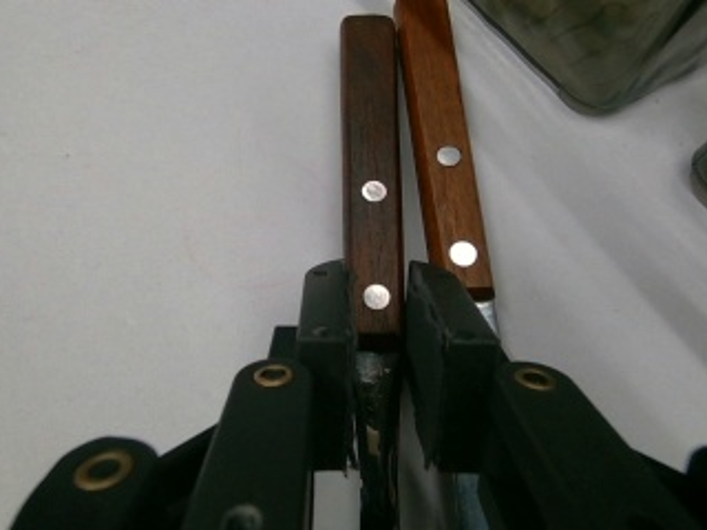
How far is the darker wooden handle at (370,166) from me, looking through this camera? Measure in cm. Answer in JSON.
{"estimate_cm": 10.0}
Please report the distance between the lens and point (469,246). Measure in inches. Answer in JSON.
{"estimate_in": 4.0}
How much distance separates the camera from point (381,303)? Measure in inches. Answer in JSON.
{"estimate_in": 3.5}
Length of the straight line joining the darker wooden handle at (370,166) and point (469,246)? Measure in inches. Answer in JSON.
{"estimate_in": 1.0}
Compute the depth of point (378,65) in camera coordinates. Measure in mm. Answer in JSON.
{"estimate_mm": 114}
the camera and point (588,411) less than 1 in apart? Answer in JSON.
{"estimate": false}
